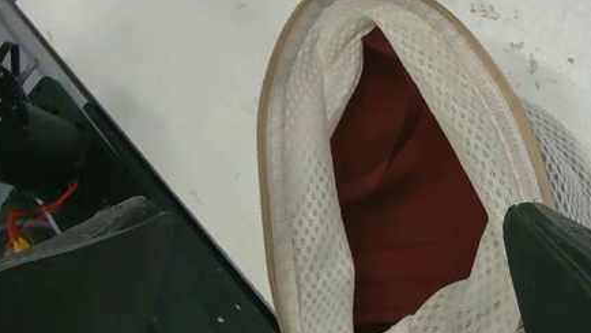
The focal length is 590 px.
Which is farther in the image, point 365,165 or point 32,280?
point 365,165

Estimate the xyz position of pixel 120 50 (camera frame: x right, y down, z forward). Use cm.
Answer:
(-15.2, -10.2, 52.8)

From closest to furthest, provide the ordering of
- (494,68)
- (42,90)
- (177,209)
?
1. (494,68)
2. (177,209)
3. (42,90)

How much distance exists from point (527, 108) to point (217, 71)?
0.241 meters

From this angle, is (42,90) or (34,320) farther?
(42,90)

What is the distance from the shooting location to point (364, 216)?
0.303m

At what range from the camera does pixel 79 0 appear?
1.934 feet

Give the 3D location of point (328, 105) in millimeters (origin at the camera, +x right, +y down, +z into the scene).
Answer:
(18, -32, 309)

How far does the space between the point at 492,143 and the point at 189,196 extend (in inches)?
9.80

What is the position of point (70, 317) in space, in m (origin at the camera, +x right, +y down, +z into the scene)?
(-0.037, 0.025, 0.103)

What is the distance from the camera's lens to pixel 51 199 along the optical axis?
1.581ft

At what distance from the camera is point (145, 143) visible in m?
0.473

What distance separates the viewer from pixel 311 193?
11.28 inches

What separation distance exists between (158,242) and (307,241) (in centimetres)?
13.7

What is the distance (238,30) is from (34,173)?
0.186 m

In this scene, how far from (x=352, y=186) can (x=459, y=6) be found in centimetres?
14.8

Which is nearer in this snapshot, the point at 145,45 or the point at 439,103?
the point at 439,103

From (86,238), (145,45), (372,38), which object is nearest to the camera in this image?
(86,238)

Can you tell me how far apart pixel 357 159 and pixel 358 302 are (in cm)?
7.6

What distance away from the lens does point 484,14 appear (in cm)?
35.4

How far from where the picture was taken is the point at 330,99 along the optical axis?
0.310 meters

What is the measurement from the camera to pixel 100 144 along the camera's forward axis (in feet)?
1.607

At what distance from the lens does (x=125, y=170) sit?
469 mm
